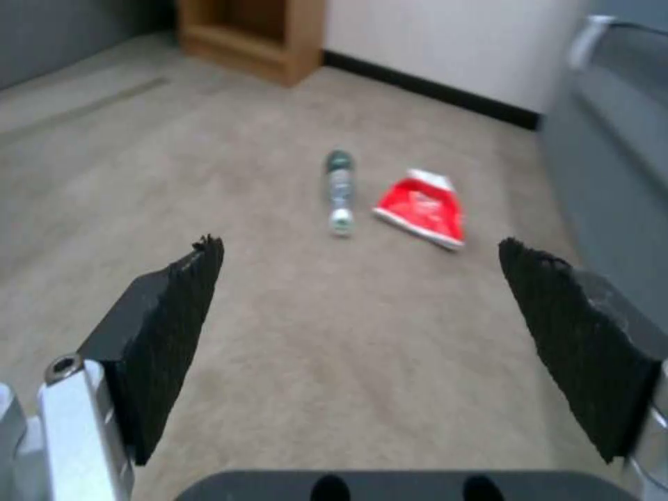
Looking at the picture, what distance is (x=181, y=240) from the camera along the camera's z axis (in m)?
0.515

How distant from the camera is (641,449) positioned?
0.249 feet

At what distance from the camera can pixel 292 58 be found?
1053 millimetres

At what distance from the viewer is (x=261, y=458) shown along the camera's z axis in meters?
0.324

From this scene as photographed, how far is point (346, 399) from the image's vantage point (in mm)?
380

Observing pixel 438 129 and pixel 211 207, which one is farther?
pixel 438 129

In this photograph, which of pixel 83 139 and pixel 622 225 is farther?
pixel 83 139

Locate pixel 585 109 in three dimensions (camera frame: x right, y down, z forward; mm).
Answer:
(558, -238, 750)

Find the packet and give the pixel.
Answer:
[421,209]

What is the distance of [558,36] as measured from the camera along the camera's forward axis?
104.7cm

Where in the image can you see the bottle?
[339, 191]

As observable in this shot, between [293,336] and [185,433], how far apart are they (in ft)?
0.480

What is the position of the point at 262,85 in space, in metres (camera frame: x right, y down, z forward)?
(-0.227, -0.390, 1.051)

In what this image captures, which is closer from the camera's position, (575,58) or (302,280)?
(302,280)

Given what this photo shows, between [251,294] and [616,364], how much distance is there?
0.423m

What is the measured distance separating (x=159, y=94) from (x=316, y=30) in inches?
22.45

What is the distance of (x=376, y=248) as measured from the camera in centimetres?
57.6

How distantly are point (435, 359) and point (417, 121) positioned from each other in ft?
2.452

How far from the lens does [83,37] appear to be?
3.057 feet
